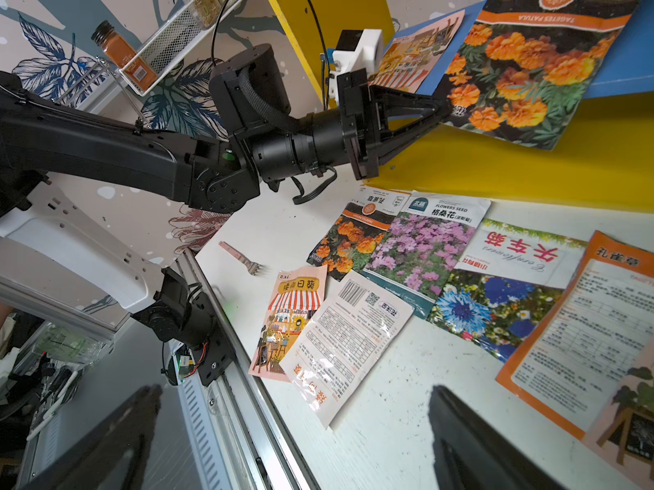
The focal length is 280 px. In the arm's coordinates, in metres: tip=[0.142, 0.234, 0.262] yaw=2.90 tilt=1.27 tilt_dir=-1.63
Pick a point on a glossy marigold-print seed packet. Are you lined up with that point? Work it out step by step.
Glossy marigold-print seed packet: at (527, 62)
Going straight down, the gripper lands at: (432, 477)
Error right in the image ≈ 0.201 m
Error up in the image ≈ 0.264 m
Image right, in the arm's axes = (cos(yaw), sin(yaw)) = (cos(2.90), sin(2.90)) = (-0.971, 0.239)
Image up, in the arm's axes = (-sin(yaw), cos(yaw)) = (-0.239, -0.971)
Move = error right × image right + error up × image up = 0.201 × (-0.971, 0.239) + 0.264 × (-0.239, -0.971) = (-0.258, -0.208) m
Target = tip + move = (0.142, 0.234) + (-0.258, -0.208) = (-0.116, 0.026) m
Distance to move = √((-0.258)² + (-0.208)²) = 0.331 m
Lined up (within 0.02 m)? 0.331 ≥ 0.02, so no
